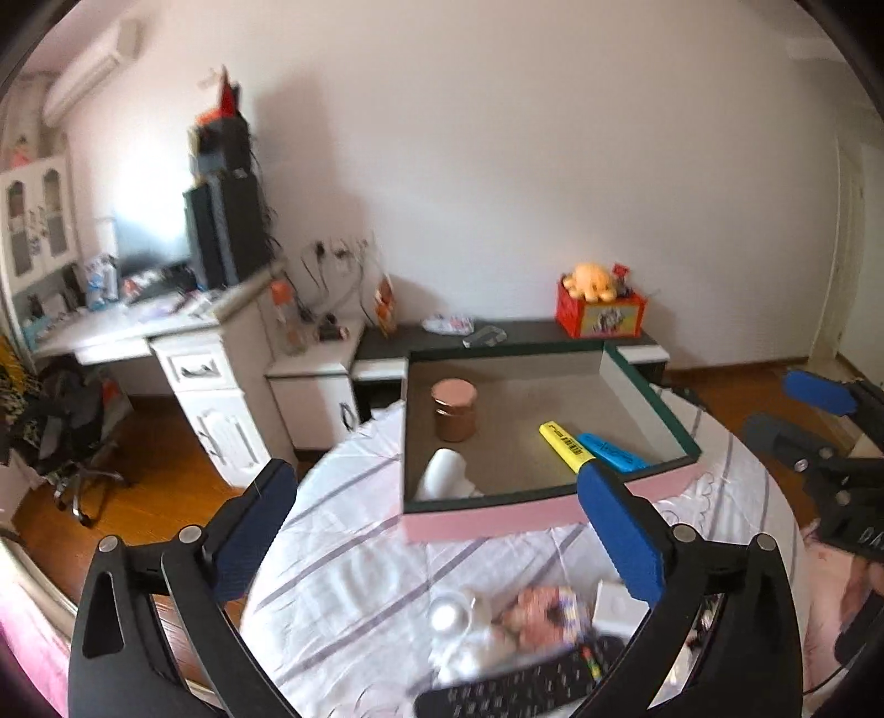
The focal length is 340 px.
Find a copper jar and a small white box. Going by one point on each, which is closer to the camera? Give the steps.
Copper jar: at (453, 410), depth ≈ 33.4 cm
Small white box: at (616, 607), depth ≈ 16.8 cm
Comparison: 16.8 < 33.4
Answer: small white box
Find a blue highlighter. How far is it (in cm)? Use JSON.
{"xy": [612, 452], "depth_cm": 30.2}
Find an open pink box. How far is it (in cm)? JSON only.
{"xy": [487, 516], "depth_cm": 23.9}
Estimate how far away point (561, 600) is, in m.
0.183
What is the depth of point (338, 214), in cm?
113.6
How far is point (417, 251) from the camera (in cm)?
121.9
